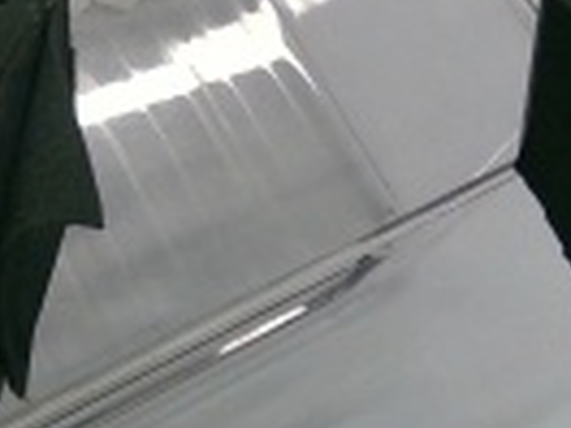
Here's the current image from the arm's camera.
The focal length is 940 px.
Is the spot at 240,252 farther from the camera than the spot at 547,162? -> yes
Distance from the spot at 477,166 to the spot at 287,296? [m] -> approximately 0.057 m
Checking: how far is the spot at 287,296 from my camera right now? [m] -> approximately 0.202 m
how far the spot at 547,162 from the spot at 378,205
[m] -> approximately 0.104 m
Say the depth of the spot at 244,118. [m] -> approximately 0.214 m
